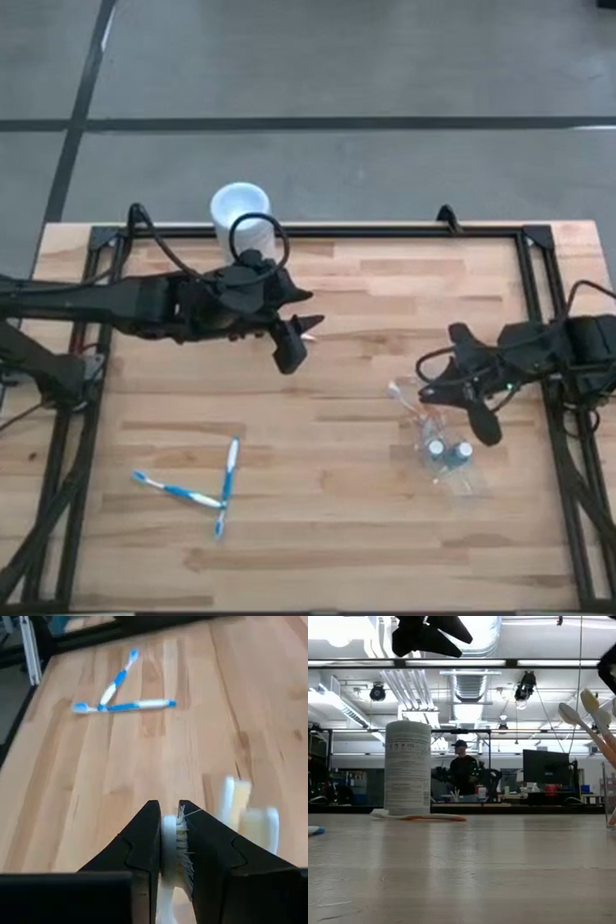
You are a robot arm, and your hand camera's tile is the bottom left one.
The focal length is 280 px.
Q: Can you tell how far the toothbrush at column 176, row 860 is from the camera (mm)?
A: ~93 millimetres
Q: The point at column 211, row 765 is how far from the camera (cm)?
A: ~36.0 centimetres
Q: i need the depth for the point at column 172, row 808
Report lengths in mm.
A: ~335 millimetres
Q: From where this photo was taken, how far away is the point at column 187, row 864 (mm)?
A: ~90 millimetres
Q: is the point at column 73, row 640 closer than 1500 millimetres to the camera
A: yes
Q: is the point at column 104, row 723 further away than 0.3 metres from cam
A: yes
